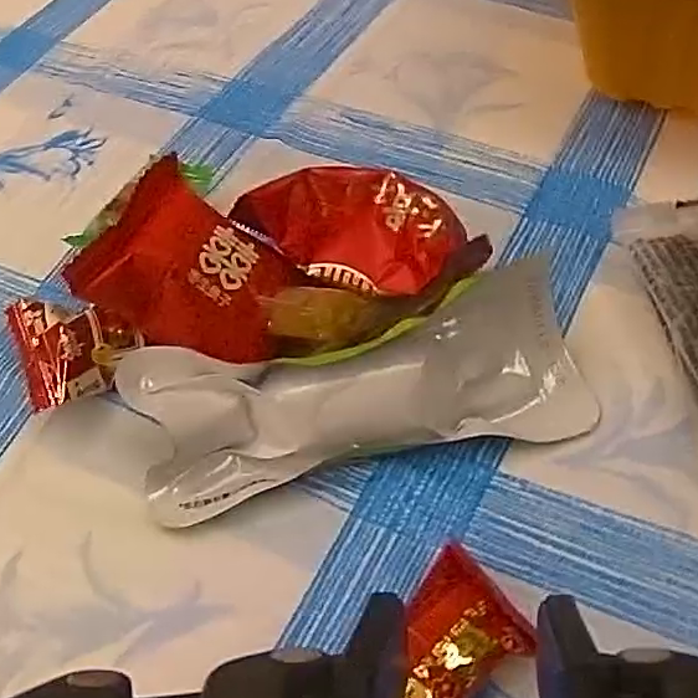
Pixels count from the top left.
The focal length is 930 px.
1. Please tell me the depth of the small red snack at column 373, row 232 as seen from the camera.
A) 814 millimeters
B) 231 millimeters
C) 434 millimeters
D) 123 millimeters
B) 231 millimeters
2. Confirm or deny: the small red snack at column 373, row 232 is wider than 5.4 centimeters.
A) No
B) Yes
A) No
